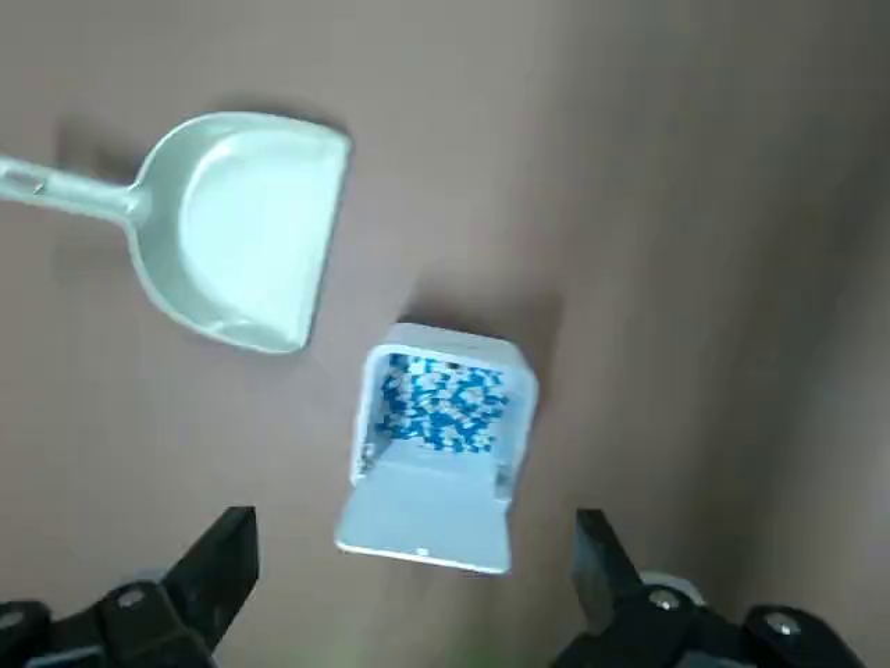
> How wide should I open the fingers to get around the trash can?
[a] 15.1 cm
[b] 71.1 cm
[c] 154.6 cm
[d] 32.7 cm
[a]
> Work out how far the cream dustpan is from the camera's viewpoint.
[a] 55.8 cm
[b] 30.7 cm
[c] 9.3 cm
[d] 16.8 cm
[a]
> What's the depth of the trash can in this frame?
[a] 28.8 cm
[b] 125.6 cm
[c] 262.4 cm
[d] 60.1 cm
[d]
